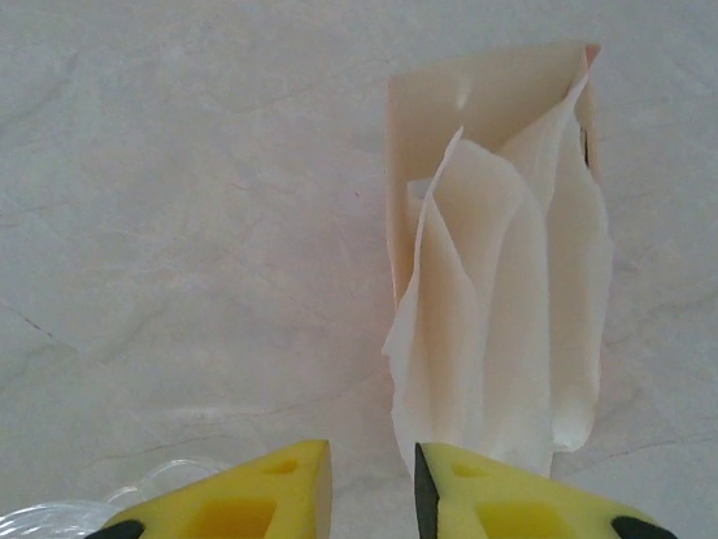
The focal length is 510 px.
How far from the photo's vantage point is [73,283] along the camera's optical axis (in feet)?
0.821

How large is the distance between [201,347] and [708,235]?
9.09 inches

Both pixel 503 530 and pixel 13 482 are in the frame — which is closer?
pixel 503 530

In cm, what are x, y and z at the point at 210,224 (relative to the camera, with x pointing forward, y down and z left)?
(24.6, -2.2, 7.1)

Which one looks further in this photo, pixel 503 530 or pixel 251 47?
pixel 251 47

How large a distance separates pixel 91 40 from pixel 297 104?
0.119m

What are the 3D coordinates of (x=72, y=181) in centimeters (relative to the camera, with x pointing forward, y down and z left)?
(25.8, -4.5, 14.5)

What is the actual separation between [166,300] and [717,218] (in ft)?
0.823

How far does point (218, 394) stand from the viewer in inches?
9.19

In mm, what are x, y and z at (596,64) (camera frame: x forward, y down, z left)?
(234, -95, -110)

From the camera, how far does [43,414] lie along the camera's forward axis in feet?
0.795

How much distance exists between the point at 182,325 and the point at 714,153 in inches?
9.96

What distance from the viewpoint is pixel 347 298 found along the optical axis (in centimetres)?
23.2

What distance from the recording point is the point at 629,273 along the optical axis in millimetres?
219

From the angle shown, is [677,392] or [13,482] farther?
[13,482]

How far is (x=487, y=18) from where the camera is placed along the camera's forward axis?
9.58 inches

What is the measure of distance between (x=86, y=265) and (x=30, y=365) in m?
0.055

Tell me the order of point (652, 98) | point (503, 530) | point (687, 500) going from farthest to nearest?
point (652, 98) > point (687, 500) > point (503, 530)

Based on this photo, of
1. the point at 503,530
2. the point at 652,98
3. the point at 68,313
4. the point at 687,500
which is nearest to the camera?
the point at 503,530

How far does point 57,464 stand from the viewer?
238 mm

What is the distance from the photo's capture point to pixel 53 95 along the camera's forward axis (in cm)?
26.7

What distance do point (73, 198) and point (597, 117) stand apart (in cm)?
25.6

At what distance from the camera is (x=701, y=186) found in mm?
220
